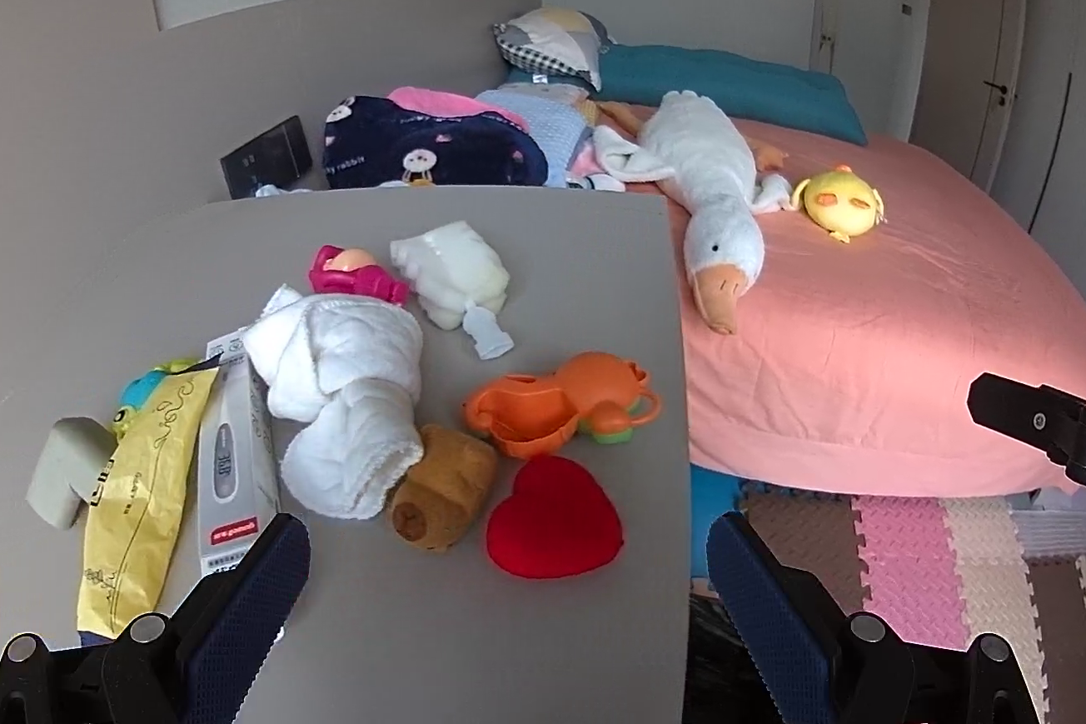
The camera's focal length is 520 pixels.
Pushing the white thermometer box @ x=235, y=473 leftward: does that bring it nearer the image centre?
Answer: No.
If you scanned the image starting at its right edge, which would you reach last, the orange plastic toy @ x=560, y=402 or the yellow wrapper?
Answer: The yellow wrapper.
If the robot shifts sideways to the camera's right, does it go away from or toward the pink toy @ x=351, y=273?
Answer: Away from.
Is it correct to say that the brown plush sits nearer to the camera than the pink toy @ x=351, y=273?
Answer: Yes.
